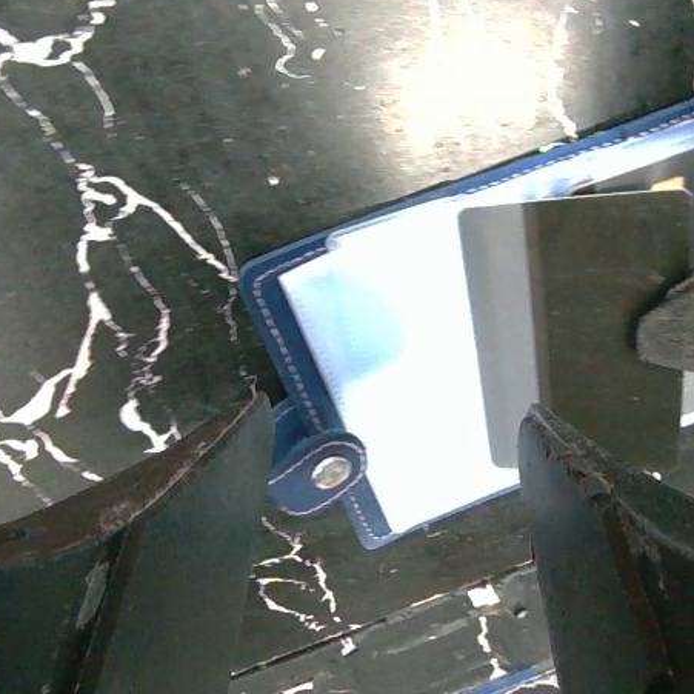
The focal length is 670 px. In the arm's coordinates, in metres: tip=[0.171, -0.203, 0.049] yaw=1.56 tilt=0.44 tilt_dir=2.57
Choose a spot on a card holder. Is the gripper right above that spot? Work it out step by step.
Card holder: at (328, 316)
Spot straight below the gripper: (362, 344)
Error right in the picture ≈ -0.008 m
Error up in the picture ≈ 0.010 m
Picture right, in the arm's axes = (cos(yaw), sin(yaw)) = (cos(1.56), sin(1.56)) = (0.011, 1.000)
Picture up, in the arm's axes = (-sin(yaw), cos(yaw)) = (-1.000, 0.011)
Move = error right × picture right + error up × picture up = -0.008 × (0.011, 1.000) + 0.010 × (-1.000, 0.011) = (-0.010, -0.008) m
New position = tip + move = (0.171, -0.203) + (-0.010, -0.008) = (0.161, -0.211) m
Length of the move = √((-0.010)² + (-0.008)²) = 0.013 m
Lined up (within 0.02 m)? 0.013 < 0.02, so yes
